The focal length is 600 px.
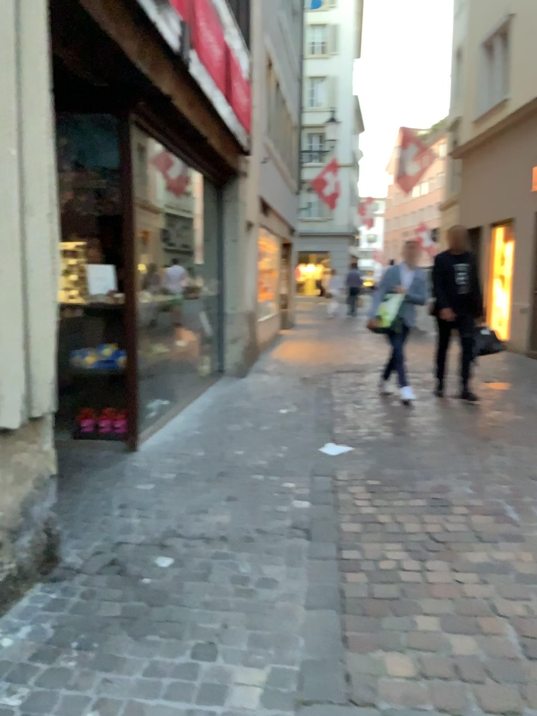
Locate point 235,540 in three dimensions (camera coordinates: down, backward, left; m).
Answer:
(0.90, -2.84, 0.15)

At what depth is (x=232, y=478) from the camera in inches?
147

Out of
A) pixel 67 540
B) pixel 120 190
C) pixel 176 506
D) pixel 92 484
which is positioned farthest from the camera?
pixel 120 190

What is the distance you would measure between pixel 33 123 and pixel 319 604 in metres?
2.06

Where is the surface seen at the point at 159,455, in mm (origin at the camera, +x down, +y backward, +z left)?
(733, -4152, 748)

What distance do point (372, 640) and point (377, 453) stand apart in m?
2.28

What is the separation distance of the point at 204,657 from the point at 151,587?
1.62 ft

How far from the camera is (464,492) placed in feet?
11.3

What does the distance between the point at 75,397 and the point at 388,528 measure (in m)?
2.78

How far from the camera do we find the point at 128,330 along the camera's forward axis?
15.1ft

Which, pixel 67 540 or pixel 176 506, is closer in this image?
pixel 67 540

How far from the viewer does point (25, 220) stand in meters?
2.11

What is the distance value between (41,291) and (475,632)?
1.96 meters

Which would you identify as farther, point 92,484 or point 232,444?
point 232,444

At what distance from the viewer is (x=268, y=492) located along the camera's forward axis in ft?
11.5

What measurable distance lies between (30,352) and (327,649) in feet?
4.82

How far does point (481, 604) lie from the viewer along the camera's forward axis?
226cm

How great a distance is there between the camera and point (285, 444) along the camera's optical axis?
4504mm

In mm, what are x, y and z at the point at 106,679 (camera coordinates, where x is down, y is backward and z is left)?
(1006, -1828, 492)

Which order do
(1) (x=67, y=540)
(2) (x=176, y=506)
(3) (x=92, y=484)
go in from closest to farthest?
1. (1) (x=67, y=540)
2. (2) (x=176, y=506)
3. (3) (x=92, y=484)

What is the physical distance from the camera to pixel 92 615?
7.07ft

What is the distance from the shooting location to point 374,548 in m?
2.77
